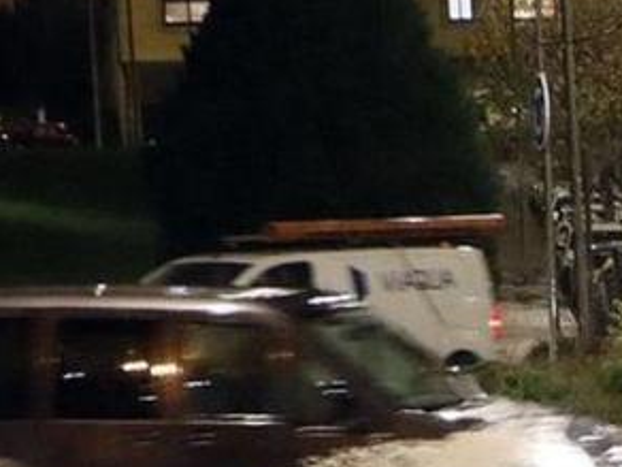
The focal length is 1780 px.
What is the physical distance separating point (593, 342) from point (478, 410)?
36.8 ft

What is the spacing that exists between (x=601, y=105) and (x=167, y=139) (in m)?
9.37

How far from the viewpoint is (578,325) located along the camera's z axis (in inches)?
951

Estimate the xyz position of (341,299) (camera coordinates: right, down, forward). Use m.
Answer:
(0.21, 0.45, 12.13)

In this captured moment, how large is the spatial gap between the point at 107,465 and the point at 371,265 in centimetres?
1118

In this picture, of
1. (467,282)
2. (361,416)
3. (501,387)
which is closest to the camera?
(361,416)

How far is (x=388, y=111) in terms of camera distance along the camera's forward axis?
34500 millimetres

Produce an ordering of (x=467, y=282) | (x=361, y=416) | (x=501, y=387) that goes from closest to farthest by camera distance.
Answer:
1. (x=361, y=416)
2. (x=501, y=387)
3. (x=467, y=282)

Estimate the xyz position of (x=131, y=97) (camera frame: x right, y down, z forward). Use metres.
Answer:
(-6.96, -5.28, 69.17)

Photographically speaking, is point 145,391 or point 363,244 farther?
point 363,244

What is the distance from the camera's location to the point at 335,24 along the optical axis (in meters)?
35.1

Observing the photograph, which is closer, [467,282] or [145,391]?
[145,391]

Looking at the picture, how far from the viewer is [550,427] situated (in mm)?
11967

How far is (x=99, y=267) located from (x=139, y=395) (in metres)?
30.1

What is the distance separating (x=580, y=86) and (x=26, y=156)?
73.3 feet

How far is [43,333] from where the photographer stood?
11888 mm

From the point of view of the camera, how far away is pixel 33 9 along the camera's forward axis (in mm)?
76272

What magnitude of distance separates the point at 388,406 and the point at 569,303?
20.9m

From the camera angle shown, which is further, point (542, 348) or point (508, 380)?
point (542, 348)

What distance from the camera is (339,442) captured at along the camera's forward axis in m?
11.2

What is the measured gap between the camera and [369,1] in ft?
116

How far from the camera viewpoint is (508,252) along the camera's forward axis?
47.9 m

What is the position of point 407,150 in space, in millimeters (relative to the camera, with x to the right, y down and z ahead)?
(1885, -1615, 34598)
